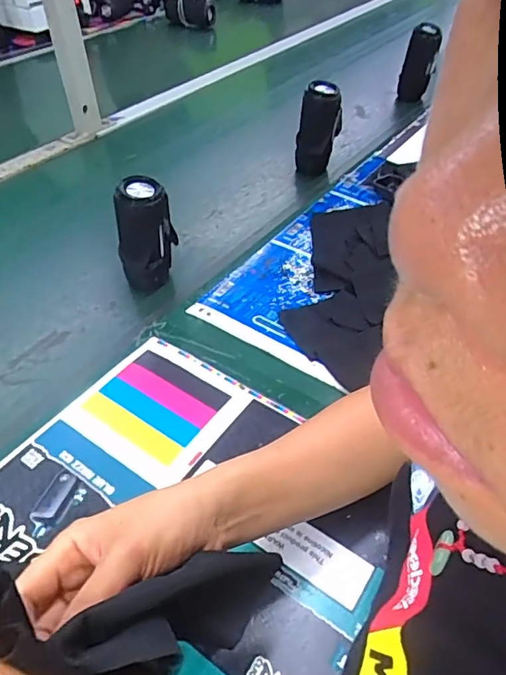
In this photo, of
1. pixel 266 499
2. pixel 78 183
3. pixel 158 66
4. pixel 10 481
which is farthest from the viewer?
pixel 158 66

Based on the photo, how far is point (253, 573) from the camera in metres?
0.31

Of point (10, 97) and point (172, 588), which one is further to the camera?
point (10, 97)

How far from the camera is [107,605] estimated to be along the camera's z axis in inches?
9.88

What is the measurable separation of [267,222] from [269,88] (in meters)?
0.53

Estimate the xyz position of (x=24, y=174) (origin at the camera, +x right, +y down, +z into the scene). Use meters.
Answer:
(-0.416, -0.297, 0.939)

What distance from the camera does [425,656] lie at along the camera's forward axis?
0.23 m

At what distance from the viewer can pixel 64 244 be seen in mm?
811

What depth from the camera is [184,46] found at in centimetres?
151.5

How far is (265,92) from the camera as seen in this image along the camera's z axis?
114.9 cm

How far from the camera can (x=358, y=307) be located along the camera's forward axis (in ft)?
2.10

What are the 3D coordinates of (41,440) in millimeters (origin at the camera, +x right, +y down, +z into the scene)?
(-215, 104, 523)

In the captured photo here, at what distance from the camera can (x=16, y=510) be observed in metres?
0.47

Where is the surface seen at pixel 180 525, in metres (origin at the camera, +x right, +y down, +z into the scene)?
(-0.042, 0.111, 0.304)

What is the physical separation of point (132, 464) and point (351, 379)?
0.811ft

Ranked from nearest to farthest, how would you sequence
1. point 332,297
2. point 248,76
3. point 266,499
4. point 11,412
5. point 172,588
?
1. point 172,588
2. point 266,499
3. point 11,412
4. point 332,297
5. point 248,76

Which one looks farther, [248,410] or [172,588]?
[248,410]

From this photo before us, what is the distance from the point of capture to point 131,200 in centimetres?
60.8

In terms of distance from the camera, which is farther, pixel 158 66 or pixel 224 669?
pixel 158 66

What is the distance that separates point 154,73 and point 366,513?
1577 mm

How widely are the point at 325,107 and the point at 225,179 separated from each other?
201mm

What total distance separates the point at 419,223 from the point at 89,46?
1606 millimetres

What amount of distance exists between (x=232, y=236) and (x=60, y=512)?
461mm
